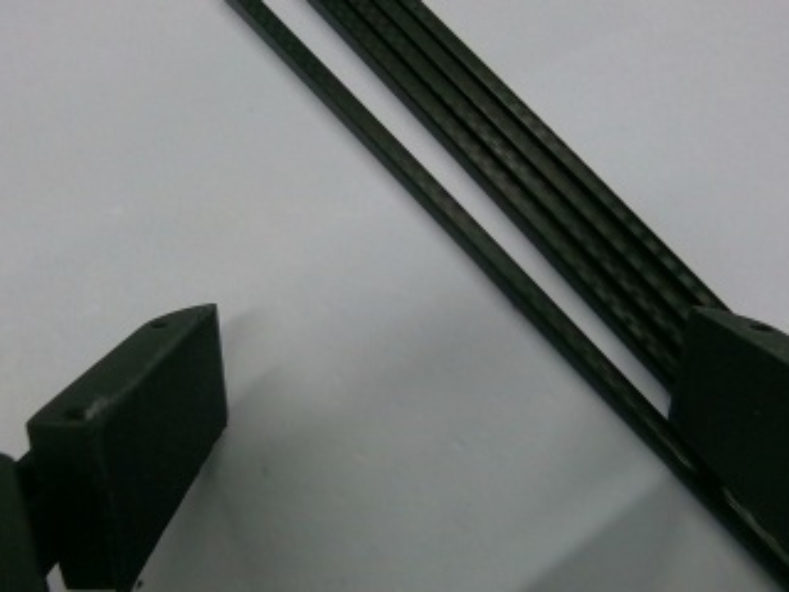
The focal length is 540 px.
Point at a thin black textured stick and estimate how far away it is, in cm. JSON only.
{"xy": [602, 277], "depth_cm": 11.4}
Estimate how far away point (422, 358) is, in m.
0.108
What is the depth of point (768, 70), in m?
0.144
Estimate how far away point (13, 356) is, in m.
0.109
